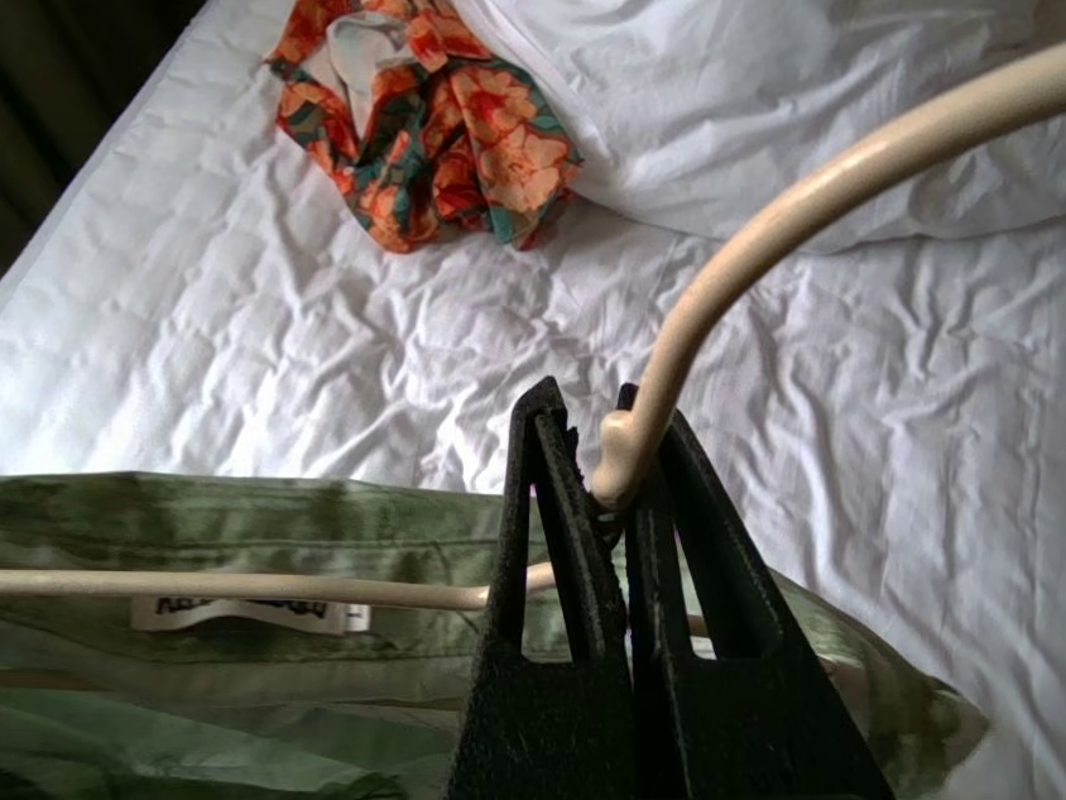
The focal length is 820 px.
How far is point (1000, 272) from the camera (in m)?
0.873
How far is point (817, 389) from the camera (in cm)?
81.1
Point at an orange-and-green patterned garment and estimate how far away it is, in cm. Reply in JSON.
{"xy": [423, 123], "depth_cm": 83.4}
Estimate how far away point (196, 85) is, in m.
0.996
